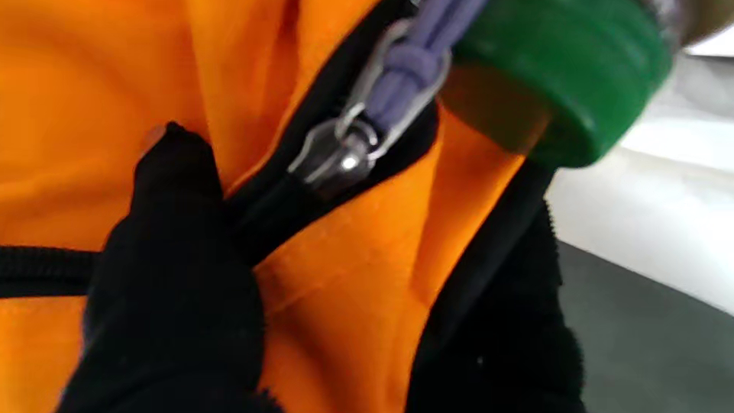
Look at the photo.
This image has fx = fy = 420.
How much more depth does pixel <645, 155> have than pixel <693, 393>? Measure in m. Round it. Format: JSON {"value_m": 0.09}
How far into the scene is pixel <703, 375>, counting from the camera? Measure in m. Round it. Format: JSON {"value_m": 0.45}
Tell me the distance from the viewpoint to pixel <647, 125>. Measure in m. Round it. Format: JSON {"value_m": 0.54}
